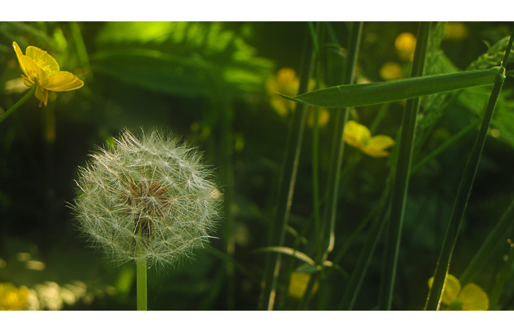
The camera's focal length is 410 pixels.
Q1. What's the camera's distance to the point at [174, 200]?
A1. approximately 0.135 m

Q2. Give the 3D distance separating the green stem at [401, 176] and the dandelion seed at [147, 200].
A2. approximately 0.088 m

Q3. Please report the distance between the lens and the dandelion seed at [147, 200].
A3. approximately 0.130 m

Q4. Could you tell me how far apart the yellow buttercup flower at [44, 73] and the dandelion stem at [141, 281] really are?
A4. approximately 0.072 m

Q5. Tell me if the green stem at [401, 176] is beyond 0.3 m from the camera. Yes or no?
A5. no

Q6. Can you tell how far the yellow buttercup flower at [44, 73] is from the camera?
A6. approximately 0.129 m

